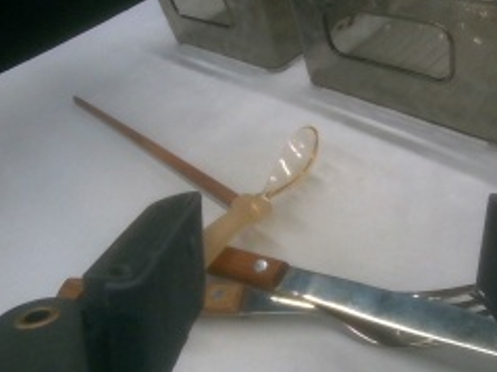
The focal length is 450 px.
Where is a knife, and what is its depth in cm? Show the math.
Position in the image: (412, 314)
Edges: (367, 321), (376, 288)
Apparent size = √((376 − 367)² + (321 − 288)²) = 34 px
Physical size ≈ 1.3 cm
Depth = focal length × physical size ÷ apparent size = 450 × 1.3 ÷ 34 = 17.2 cm
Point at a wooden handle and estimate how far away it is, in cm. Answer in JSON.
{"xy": [242, 267], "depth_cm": 19.7}
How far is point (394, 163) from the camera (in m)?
0.241
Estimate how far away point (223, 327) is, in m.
0.193
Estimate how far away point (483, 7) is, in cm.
18.5
